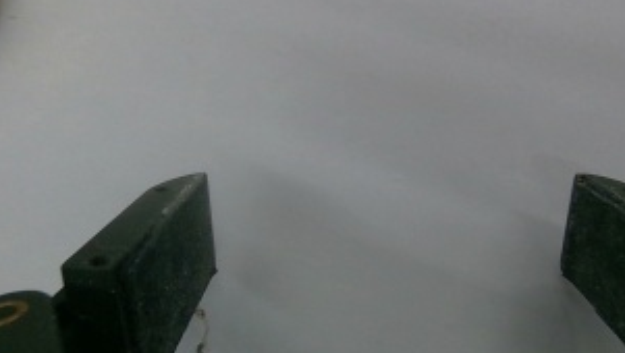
How do pixel <567, 90> and pixel <3, 106> compare, which is closer to the camera? Reply in plain English.

Pixel <567, 90>, I think.

From where this photo was taken, how far away is pixel <34, 208>? Give it in cm. Reply in plain English.

Around 12.2 cm.

Distance of pixel <275, 129> from the lens? Give it in cm. Reply in plain English.

Depth: 12.0 cm.

what is distance of pixel <34, 138> to the camera
Give it in cm. Reply in plain English.

Close to 13.0 cm.

Distance of pixel <470, 171> from the lens? Give it in cm. Reply in plain English.

10.9 cm or so.

